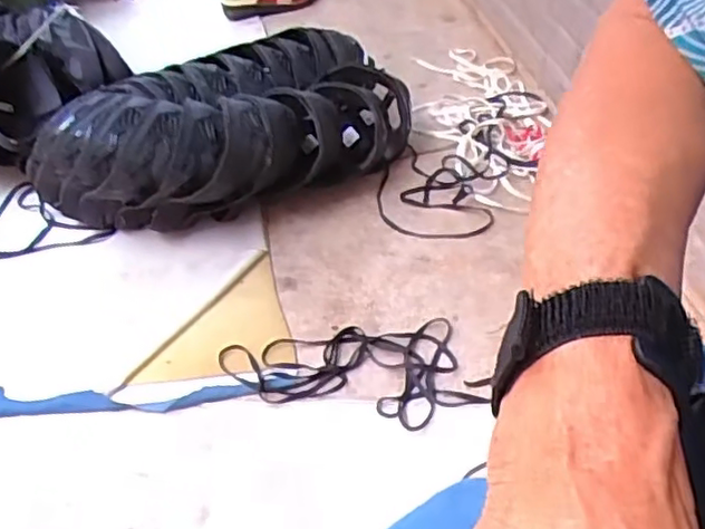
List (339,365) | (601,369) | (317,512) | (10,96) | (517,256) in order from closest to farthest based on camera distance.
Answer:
(601,369), (317,512), (339,365), (517,256), (10,96)

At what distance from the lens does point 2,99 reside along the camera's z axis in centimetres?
125.9

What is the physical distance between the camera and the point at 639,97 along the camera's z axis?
10.22 inches

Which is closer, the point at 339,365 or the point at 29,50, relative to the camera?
the point at 339,365

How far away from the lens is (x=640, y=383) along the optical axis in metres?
0.184

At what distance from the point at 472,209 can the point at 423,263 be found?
0.141 meters

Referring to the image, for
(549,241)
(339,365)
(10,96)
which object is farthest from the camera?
(10,96)

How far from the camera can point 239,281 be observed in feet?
3.320

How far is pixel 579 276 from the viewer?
0.215 m

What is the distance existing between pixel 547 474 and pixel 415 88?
1.320 meters

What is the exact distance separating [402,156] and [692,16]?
0.976 m

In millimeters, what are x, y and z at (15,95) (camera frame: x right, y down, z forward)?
(-604, -303, 1275)

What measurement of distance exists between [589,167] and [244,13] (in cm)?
160.0

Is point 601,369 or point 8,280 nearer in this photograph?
point 601,369

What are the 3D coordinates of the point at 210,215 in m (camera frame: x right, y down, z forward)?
(-0.217, -0.074, 1.083)

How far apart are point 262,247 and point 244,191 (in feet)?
0.284

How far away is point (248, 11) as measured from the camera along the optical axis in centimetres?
169.7

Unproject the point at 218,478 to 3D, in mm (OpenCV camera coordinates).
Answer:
(-148, 235, 775)

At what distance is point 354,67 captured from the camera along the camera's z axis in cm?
118.5

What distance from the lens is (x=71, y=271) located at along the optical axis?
107.7 centimetres

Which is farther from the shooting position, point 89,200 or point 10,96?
point 10,96

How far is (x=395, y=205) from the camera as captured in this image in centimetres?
113.4

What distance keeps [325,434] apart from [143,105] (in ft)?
1.781
